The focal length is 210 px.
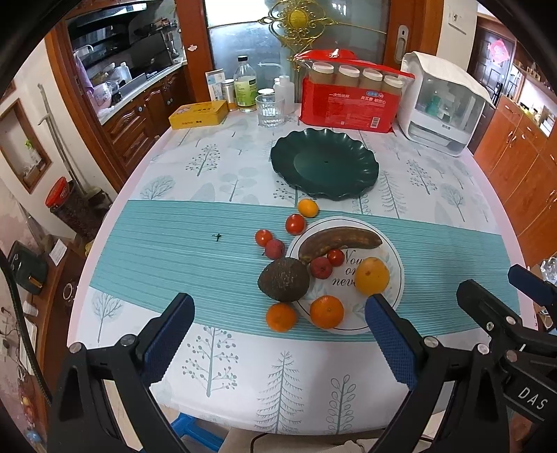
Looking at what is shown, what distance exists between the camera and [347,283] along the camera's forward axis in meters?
0.313

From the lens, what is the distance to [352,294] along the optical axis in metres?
0.302

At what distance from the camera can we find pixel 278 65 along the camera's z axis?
481 millimetres

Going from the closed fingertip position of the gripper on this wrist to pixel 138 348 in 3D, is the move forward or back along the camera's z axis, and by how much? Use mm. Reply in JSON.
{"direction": "back", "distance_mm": 69}

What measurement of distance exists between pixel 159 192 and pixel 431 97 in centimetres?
85.1

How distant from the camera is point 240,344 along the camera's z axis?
0.883 ft

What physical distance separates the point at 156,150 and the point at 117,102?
1.047 m

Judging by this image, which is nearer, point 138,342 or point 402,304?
point 138,342

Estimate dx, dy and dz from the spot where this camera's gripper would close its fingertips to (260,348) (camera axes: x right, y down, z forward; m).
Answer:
(-0.023, 0.119, 0.135)

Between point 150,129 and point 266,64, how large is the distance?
1368 mm

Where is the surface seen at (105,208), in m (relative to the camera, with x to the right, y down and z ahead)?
(-1.228, -0.195, 1.161)

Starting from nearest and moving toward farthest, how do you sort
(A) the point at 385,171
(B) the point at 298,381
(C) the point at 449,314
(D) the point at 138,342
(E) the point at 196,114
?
(D) the point at 138,342 < (B) the point at 298,381 < (C) the point at 449,314 < (A) the point at 385,171 < (E) the point at 196,114

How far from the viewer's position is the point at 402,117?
0.518 m

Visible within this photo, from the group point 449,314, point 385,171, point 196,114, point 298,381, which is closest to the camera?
point 298,381

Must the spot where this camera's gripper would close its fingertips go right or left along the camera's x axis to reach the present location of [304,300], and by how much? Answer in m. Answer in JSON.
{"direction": "right", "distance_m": 0.040}

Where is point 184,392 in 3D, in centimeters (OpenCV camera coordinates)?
(-13.3, 22.5, 22.6)

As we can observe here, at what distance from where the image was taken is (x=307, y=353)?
26.0 centimetres

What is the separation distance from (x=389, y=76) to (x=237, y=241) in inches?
22.68

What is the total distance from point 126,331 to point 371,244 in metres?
0.437

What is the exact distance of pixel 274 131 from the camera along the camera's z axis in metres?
0.543

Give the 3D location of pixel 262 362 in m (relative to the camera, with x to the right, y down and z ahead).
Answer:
(-0.020, 0.171, 0.255)

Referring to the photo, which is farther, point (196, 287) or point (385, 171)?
point (385, 171)

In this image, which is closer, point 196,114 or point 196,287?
point 196,287

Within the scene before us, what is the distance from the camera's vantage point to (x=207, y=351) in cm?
26.3

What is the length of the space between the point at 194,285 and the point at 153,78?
189.8 cm

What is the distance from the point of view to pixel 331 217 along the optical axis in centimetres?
37.9

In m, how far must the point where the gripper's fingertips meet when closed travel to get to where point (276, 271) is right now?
0.142
